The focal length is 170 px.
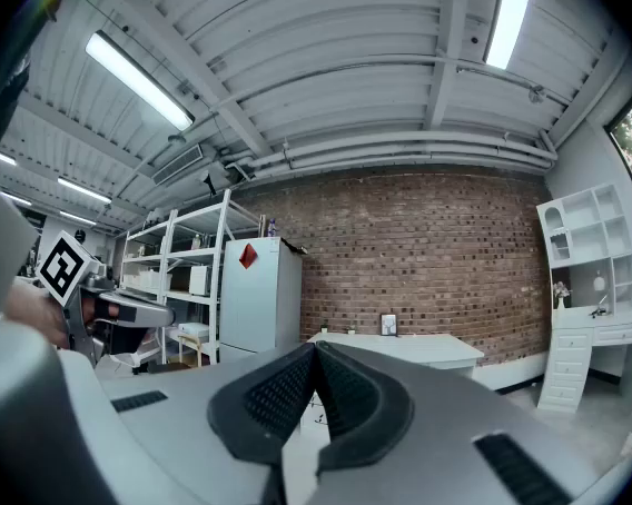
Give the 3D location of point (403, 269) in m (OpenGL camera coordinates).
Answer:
(0.813, -0.155, -1.465)

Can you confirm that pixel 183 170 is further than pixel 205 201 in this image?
No

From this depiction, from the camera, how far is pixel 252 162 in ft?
5.662

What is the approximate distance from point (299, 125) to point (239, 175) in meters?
1.011

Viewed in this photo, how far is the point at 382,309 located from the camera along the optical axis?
1.438 meters

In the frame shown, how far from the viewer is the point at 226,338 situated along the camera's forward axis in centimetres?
113.1

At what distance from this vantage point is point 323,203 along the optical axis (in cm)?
184.1

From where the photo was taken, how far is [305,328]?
5.212 ft

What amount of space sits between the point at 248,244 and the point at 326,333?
1.048 metres

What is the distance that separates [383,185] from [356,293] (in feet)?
3.850

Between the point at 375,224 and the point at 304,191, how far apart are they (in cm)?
90.5

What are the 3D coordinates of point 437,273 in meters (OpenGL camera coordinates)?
(1.132, -0.180, -1.366)

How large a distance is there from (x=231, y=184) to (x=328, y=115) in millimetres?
1491

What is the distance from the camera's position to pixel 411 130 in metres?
1.580

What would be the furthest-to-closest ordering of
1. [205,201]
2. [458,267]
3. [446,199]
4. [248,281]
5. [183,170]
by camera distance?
[205,201]
[183,170]
[446,199]
[458,267]
[248,281]

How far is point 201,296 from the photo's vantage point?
4.224ft

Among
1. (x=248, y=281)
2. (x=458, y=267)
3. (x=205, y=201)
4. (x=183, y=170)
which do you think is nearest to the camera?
(x=248, y=281)

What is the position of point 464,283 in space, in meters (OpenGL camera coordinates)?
(1.394, -0.269, -1.269)

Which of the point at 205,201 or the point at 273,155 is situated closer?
the point at 273,155

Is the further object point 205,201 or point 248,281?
point 205,201

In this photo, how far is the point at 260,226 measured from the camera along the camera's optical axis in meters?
1.889

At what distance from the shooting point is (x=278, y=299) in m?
1.141

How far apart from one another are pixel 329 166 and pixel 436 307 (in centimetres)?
176.4
